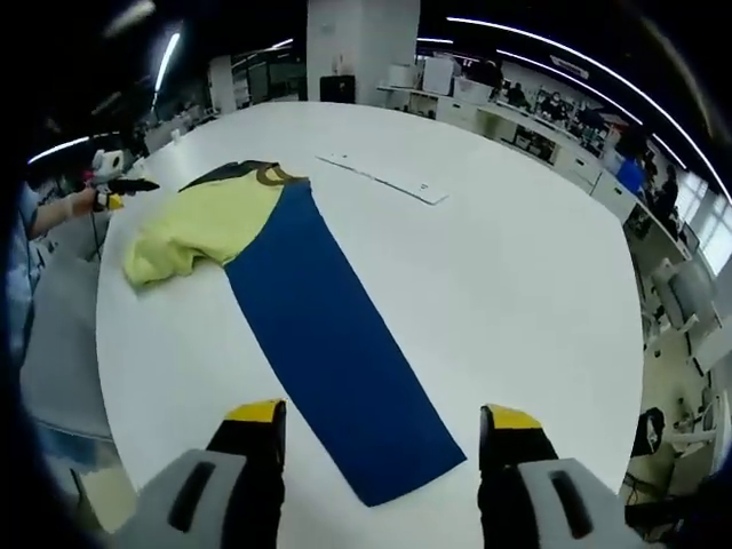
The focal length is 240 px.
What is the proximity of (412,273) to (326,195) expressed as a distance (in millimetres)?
209

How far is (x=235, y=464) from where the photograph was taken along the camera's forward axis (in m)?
0.050

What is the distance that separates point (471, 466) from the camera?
5.47 inches

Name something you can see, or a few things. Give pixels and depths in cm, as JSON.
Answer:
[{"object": "white table", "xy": [527, 275], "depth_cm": 26.6}, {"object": "thin flat white strip", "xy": [383, 177], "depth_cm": 40.1}, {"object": "brown collar", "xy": [271, 175], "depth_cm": 39.8}]

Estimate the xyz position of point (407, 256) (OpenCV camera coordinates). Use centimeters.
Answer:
(3.4, -4.1, 27.7)

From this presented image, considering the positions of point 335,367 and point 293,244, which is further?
point 293,244

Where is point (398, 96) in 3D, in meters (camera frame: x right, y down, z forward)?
(0.248, -2.366, 2.216)

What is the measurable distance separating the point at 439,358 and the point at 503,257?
0.175 meters

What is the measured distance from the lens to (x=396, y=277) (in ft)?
0.841

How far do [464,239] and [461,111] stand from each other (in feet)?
6.976

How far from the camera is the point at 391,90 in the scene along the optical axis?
211.7cm

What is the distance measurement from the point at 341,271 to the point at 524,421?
8.76 inches

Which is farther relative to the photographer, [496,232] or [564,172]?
[564,172]

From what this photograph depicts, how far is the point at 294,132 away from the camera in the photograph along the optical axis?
595 millimetres

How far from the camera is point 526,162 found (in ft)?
1.833

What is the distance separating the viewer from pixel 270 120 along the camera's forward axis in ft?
2.442

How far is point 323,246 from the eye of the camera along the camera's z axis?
28.4 centimetres
